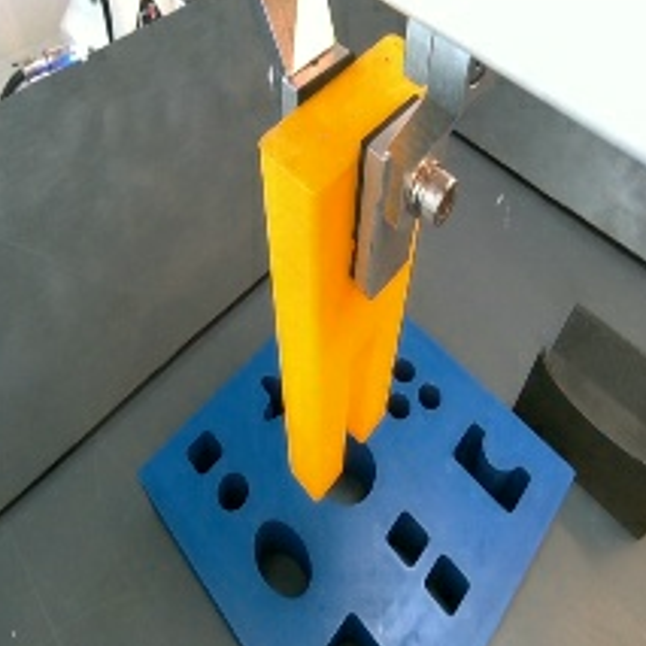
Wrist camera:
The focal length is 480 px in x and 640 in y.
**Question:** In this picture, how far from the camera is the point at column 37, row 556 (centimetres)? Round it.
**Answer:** It's about 36 cm away.

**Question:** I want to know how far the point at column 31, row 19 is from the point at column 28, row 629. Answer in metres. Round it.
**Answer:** They're about 0.71 m apart.

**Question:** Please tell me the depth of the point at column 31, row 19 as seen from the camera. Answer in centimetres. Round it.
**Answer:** Somewhere near 74 cm.

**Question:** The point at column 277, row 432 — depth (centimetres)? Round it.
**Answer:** That's 36 cm.

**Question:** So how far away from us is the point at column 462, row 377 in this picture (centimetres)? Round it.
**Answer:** I'd estimate 39 cm.

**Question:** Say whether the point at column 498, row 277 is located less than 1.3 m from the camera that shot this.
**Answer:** Yes

